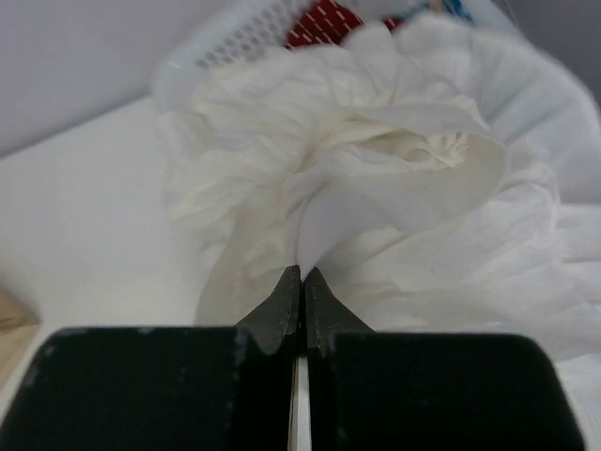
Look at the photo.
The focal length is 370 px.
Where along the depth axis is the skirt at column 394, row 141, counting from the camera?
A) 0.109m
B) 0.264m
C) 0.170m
B) 0.264m
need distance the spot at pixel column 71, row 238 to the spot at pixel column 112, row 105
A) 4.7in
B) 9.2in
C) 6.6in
C) 6.6in
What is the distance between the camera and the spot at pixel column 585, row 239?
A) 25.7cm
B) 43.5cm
A) 25.7cm
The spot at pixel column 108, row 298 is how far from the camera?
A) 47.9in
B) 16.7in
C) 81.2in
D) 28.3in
B) 16.7in
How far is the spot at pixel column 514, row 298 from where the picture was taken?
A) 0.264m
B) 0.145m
A) 0.264m
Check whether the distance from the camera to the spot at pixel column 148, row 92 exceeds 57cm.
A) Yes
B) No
B) No
